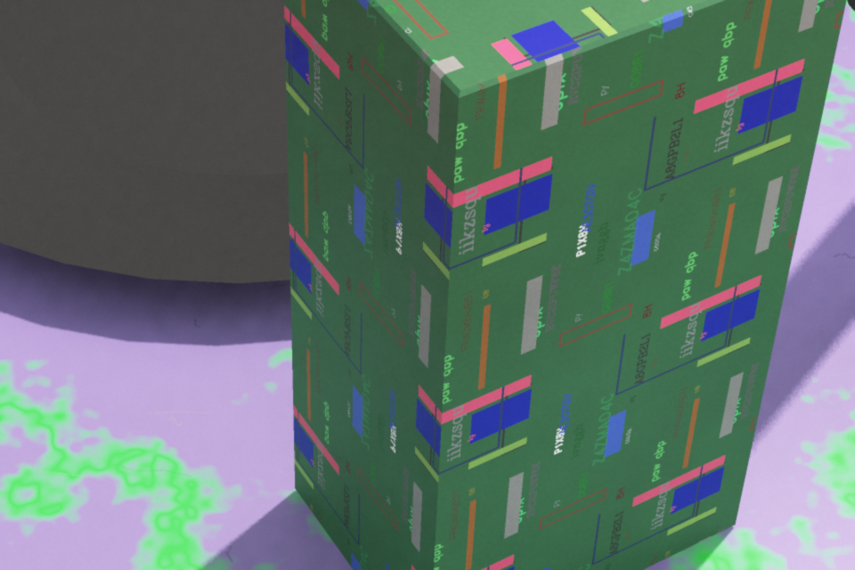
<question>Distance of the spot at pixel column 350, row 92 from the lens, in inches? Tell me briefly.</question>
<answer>Approximately 15.8 in.</answer>
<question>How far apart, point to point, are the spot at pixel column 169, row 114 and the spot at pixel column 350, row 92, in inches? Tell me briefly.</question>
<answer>Roughly 8.8 in in a straight line.</answer>
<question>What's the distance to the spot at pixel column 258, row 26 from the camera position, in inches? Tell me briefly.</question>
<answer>Around 25.5 in.</answer>
